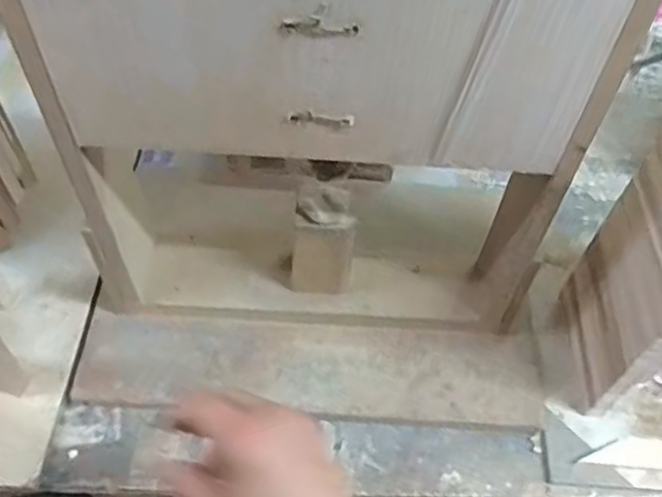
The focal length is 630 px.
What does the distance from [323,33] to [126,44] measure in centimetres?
12.5

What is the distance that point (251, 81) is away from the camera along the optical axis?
406mm

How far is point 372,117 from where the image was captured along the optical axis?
16.78 inches

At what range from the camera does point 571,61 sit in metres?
0.384

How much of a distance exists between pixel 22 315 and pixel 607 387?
58.1cm

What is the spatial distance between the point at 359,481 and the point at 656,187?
0.364 meters

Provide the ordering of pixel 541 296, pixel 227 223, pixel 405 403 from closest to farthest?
pixel 405 403, pixel 541 296, pixel 227 223

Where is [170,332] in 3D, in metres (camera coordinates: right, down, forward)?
(-0.162, 0.085, 0.638)

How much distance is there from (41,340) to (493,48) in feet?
1.762

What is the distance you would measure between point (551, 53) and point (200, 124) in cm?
24.0

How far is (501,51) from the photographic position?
1.237 feet

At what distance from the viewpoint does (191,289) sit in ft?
2.126

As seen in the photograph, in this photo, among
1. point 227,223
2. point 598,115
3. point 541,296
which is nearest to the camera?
point 598,115

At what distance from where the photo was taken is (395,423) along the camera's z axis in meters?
0.618

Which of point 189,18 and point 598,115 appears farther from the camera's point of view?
point 598,115

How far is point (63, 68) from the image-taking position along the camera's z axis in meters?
0.412

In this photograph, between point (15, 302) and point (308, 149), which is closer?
point (308, 149)

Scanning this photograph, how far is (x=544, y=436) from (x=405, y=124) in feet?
1.175

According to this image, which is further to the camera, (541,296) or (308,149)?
(541,296)

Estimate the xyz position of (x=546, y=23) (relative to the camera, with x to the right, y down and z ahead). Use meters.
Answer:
(0.126, -0.131, 0.363)

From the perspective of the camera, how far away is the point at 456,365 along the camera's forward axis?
63.4 centimetres

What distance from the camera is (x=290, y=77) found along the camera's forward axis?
1.307 feet

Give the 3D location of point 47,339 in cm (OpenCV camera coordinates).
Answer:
(-29.6, 9.5, 66.3)
